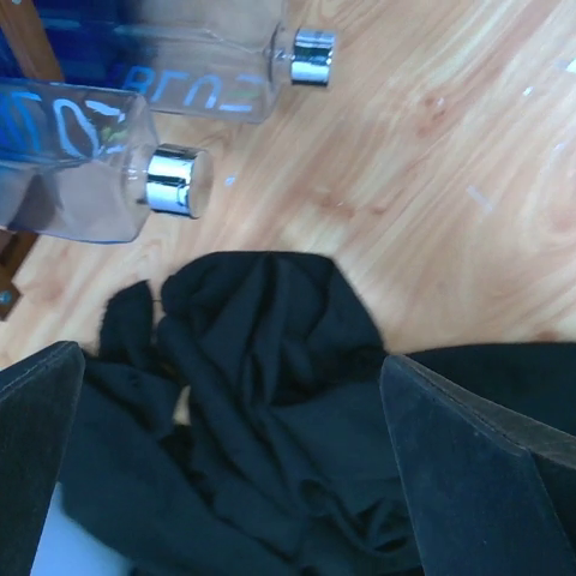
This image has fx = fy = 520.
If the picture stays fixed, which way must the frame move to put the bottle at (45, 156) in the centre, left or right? left
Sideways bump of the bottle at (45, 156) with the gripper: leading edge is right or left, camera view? left
